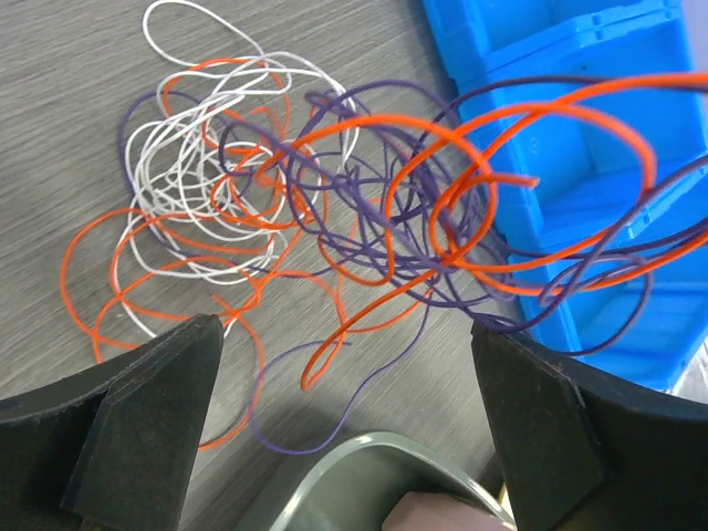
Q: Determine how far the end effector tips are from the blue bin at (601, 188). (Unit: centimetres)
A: Distance is 41.2 centimetres.
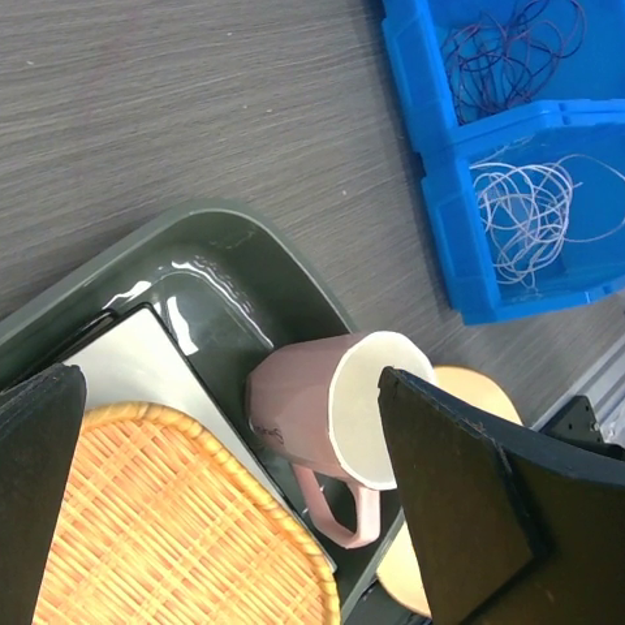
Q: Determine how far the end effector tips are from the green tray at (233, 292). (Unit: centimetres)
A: Distance is 20.9 centimetres.
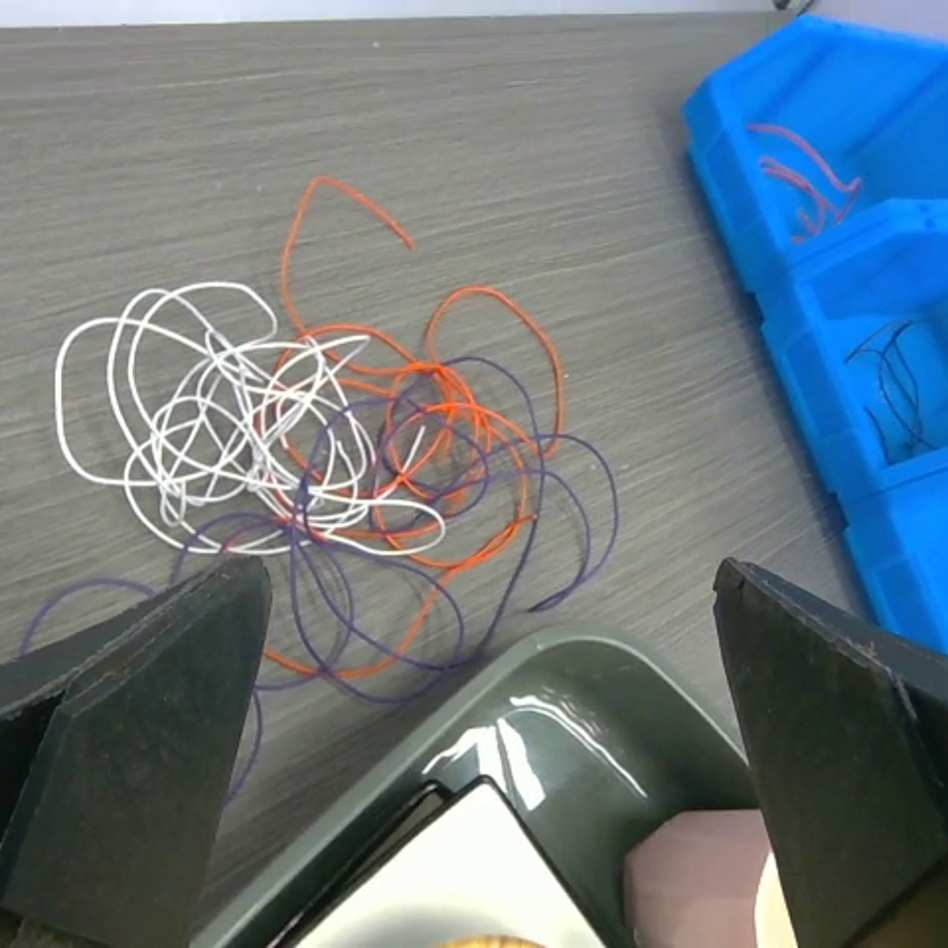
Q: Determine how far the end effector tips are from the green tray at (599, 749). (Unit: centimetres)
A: Distance is 26.5 centimetres.
